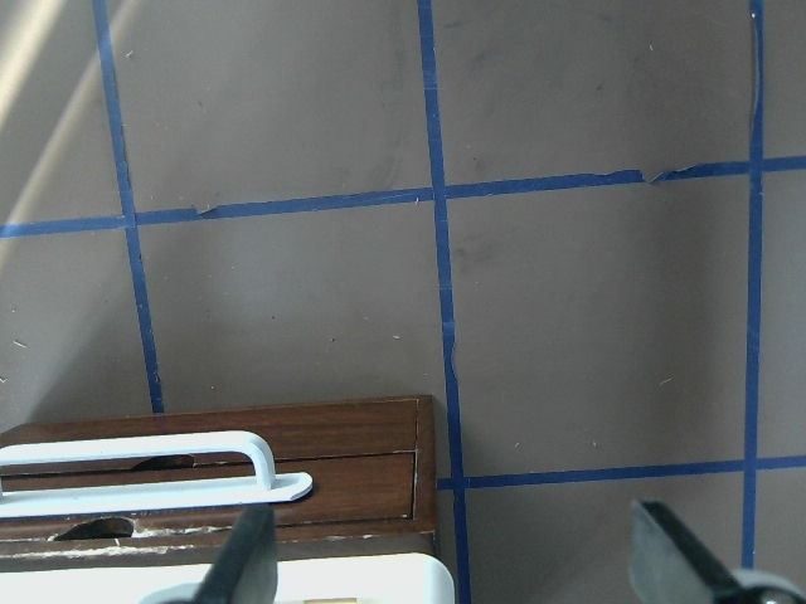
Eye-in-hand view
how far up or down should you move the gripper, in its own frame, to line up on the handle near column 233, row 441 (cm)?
Move 4.1 cm down.

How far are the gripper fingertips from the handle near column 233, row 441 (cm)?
Looks like 21.4 cm.

